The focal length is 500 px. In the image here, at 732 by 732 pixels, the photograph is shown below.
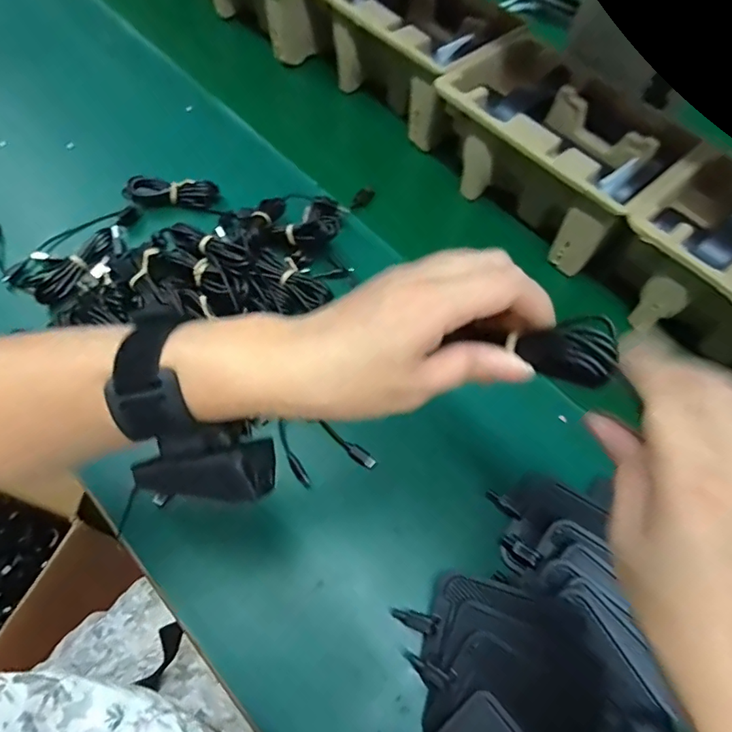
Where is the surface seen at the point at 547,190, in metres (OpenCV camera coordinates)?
(0.181, -0.175, 0.503)

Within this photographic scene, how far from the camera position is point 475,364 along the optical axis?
0.232 meters

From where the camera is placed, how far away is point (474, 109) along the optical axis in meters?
0.481

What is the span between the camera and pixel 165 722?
8.64 inches

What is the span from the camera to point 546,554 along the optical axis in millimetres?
369

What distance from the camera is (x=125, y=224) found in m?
0.513

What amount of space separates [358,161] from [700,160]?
0.434 meters

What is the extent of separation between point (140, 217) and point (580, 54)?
1.731ft

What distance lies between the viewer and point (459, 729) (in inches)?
12.48

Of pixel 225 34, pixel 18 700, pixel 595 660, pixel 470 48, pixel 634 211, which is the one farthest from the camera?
pixel 225 34

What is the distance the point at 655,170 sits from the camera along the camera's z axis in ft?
1.463

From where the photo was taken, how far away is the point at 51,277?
45.4cm

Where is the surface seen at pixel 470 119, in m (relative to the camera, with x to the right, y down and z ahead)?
(0.102, -0.240, 0.491)

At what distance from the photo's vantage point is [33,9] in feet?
2.176

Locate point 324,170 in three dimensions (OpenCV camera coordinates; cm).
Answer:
(-6.0, -28.4, 73.3)

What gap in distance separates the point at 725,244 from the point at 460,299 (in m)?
0.341

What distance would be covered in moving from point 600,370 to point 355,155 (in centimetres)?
61.0

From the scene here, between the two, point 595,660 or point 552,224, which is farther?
point 552,224

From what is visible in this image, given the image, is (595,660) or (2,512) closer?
(595,660)

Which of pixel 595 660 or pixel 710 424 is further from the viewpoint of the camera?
pixel 595 660

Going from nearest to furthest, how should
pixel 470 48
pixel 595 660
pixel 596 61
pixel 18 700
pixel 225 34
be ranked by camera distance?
pixel 18 700 → pixel 595 660 → pixel 470 48 → pixel 596 61 → pixel 225 34

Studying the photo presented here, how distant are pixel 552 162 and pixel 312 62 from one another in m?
0.385

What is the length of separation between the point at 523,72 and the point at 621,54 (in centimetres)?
13.7
